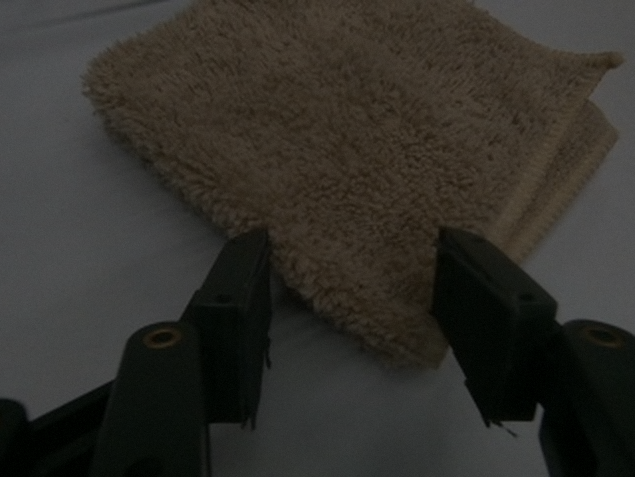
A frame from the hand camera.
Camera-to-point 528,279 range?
Maybe 75 mm.

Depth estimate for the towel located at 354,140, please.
Somewhere near 114 mm.

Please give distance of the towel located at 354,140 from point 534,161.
They're about 50 mm apart.

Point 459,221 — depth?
Approximately 105 mm.

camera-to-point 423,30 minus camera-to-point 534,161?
Something like 27 mm.

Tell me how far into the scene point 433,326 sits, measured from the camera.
96 mm.

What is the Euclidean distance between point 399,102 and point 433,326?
Around 64 mm.

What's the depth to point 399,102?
About 123 mm from the camera.

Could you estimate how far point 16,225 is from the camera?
Looks like 117 mm.

